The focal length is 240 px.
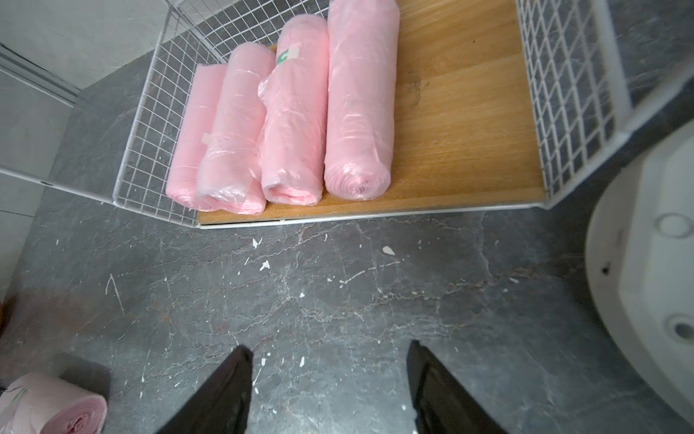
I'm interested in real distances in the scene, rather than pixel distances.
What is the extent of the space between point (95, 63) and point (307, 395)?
2.387 ft

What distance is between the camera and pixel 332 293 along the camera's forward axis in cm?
18.5

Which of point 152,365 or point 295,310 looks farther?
point 152,365

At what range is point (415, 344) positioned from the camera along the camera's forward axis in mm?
91

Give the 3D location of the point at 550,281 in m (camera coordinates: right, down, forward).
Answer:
(0.120, 0.033, 0.134)

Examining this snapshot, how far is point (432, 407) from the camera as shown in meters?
0.076

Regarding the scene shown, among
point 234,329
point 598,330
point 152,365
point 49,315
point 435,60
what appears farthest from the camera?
point 49,315

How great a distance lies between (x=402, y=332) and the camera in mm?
159

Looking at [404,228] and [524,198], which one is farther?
[404,228]

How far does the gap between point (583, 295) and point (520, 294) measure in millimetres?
27

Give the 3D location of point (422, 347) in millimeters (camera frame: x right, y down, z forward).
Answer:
(32, 44, 87)

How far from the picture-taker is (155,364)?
0.246 m

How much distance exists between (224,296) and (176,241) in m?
0.101

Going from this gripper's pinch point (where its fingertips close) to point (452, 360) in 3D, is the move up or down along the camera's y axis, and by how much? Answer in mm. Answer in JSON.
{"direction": "down", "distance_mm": 29}

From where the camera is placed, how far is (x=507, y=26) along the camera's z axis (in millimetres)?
165

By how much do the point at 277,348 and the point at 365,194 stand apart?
0.438ft

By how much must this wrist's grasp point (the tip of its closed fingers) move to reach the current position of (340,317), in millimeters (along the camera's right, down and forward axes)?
(4, 18, 83)

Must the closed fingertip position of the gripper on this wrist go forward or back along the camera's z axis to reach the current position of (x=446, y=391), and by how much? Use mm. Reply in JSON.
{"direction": "back", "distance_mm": 27}

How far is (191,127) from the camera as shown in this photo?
0.222 metres

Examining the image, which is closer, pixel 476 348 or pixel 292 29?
pixel 476 348

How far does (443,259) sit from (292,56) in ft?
0.566

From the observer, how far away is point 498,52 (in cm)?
16.3

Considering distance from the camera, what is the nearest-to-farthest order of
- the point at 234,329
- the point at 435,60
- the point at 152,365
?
1. the point at 435,60
2. the point at 234,329
3. the point at 152,365

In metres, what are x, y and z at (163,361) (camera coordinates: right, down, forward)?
(-0.170, 0.134, 0.242)

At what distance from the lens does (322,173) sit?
0.171 m

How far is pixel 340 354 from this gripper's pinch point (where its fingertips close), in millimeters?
87

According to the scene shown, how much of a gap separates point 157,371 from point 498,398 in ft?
0.964
